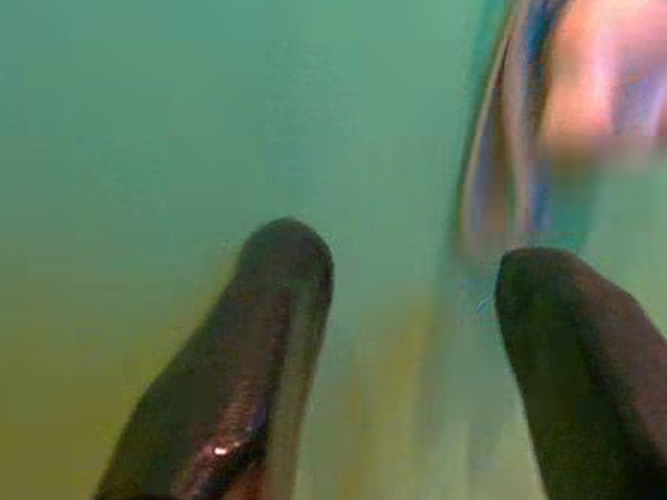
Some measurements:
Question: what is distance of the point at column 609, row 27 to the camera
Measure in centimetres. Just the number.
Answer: 12.6

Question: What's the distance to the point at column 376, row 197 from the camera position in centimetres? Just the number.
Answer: 11.7

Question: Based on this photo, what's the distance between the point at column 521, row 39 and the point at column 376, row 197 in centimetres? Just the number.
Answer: 4.6

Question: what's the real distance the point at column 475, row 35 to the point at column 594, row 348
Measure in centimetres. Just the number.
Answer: 7.2

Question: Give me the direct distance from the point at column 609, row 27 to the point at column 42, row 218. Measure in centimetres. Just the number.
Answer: 11.7

